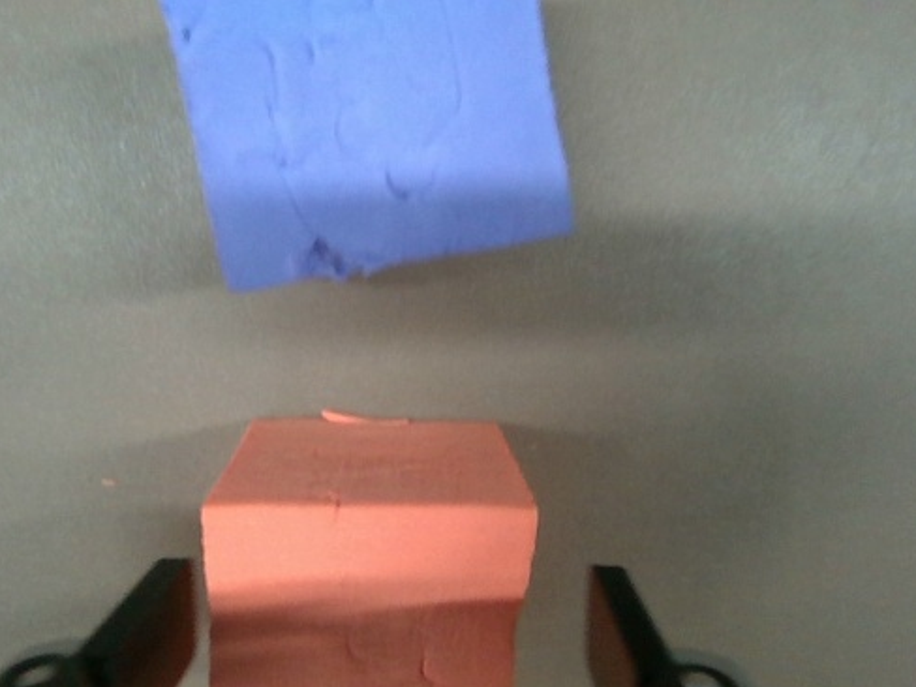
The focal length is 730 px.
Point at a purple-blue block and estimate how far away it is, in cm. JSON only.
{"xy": [363, 64], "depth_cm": 12.0}
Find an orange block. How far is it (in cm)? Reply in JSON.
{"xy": [366, 545], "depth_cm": 13.1}
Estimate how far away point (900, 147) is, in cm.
19.0
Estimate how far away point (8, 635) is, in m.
0.190
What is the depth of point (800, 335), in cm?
19.6
